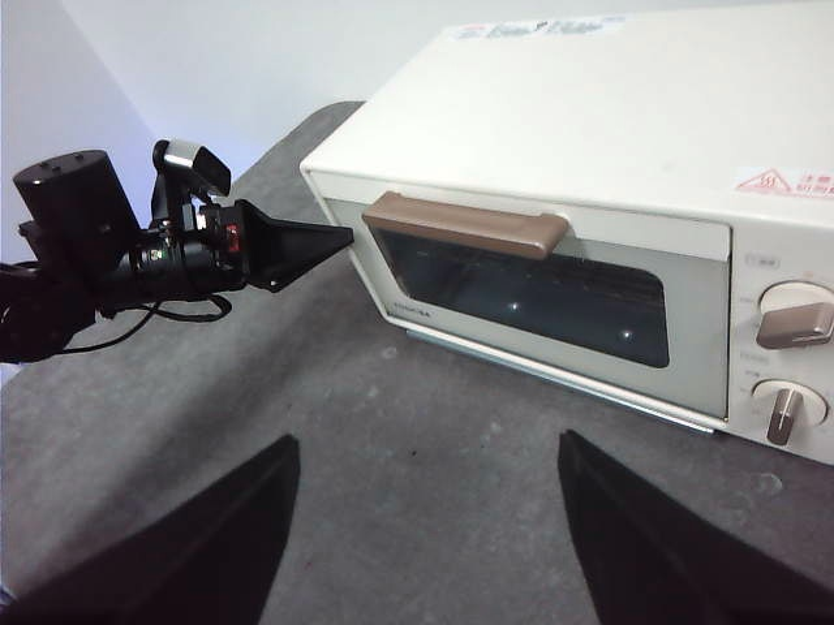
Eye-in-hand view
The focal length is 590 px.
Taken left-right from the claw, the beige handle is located 0.044 metres right.
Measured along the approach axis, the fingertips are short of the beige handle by 0.210 metres.
